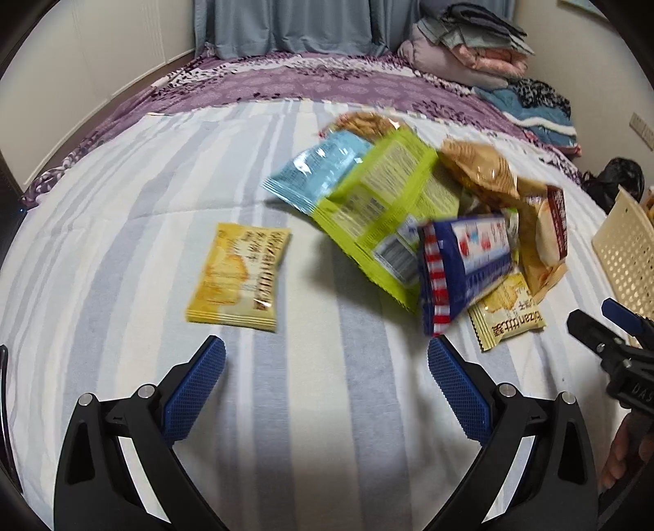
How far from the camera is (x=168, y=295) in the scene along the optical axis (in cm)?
14.1

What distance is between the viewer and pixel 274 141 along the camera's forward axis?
27.4 centimetres

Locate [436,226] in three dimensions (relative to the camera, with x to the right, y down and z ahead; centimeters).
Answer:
(5.2, -1.9, 10.7)

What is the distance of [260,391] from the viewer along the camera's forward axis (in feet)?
0.375

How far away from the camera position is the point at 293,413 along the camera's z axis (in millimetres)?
109

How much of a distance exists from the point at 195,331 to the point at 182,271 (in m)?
0.047

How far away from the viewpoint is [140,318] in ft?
0.423

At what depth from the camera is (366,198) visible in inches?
5.09

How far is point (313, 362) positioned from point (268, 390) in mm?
28

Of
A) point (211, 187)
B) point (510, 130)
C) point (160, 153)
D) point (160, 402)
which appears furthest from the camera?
point (510, 130)

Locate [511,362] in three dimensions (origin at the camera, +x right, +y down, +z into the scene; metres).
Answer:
(0.123, 0.062, 0.123)

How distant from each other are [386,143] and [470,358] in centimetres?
14.6

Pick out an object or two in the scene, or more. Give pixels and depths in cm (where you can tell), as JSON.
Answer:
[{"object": "navy packet", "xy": [466, 266], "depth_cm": 11.2}, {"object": "light blue bag", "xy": [319, 169], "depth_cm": 18.3}, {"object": "lone yellow biscuit packet", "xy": [239, 281], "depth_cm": 14.0}, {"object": "purple blanket", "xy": [327, 82], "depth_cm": 65.4}, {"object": "basket", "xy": [630, 253]}, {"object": "lime green bag", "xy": [384, 216], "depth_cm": 12.9}]

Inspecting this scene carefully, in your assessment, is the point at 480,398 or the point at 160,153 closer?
the point at 480,398

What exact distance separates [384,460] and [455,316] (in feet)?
0.267

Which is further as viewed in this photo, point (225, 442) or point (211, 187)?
point (211, 187)

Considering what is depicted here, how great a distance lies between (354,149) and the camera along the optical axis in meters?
0.192

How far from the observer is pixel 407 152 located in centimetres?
15.0
